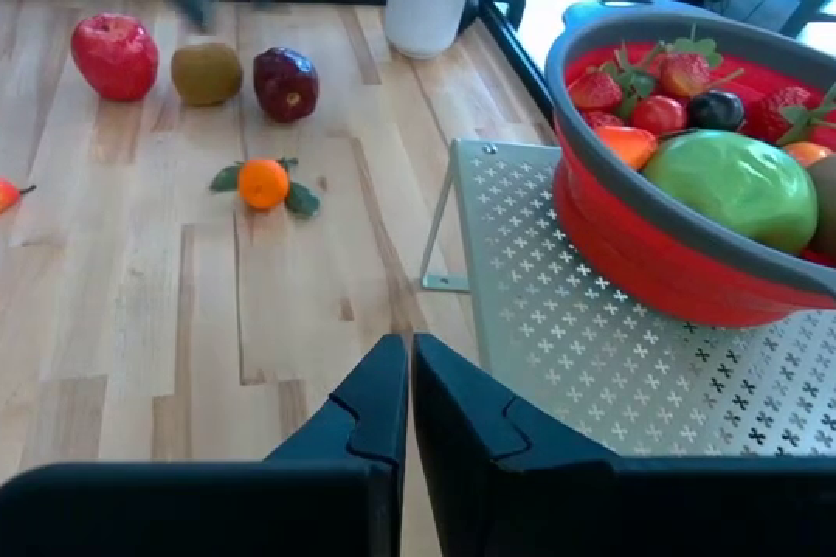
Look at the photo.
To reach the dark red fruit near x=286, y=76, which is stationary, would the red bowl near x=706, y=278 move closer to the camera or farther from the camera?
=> farther
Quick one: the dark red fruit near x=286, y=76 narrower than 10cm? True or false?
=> true
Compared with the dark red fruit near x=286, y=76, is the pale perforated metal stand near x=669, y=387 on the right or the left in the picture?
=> right
